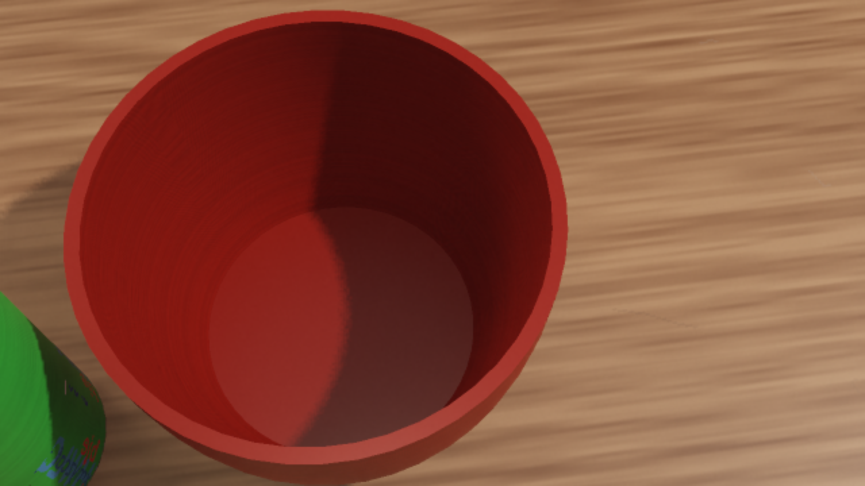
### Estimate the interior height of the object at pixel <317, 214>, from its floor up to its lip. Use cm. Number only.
7.8

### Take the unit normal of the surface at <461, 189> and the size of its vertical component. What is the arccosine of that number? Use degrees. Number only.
75

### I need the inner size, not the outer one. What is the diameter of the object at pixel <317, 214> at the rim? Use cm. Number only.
11.3

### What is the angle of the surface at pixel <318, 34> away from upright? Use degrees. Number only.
1

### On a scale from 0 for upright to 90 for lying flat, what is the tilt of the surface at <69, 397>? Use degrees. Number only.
0

